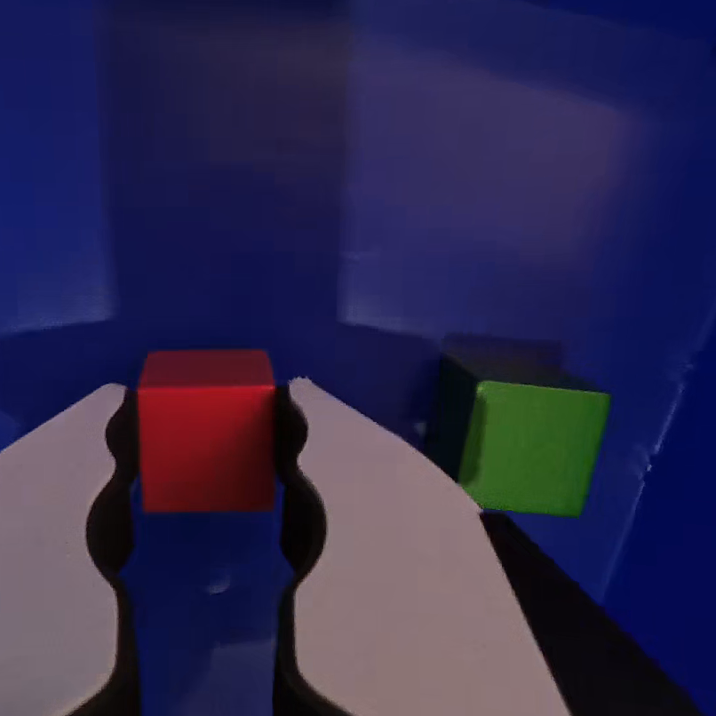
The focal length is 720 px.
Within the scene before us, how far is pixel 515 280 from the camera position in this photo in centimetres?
16.3

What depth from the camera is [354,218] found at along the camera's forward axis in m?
0.155

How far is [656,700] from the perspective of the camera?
75 millimetres

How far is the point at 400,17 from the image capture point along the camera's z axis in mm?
150

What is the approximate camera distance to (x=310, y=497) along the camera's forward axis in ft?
0.322

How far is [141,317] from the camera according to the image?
15.1 centimetres

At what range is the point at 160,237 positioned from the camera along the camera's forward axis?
0.489 feet

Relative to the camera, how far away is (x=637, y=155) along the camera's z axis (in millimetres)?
162
